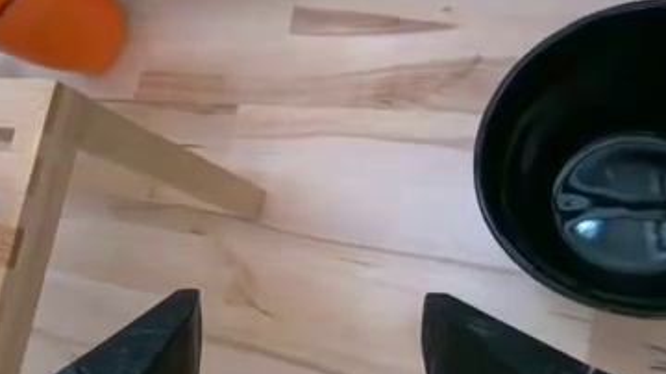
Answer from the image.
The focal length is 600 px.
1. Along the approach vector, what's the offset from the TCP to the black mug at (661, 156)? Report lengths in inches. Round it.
The black mug at (661, 156): 7 inches.
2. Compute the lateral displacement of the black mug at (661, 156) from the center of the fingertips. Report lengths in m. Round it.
Maybe 0.17 meters to the right.
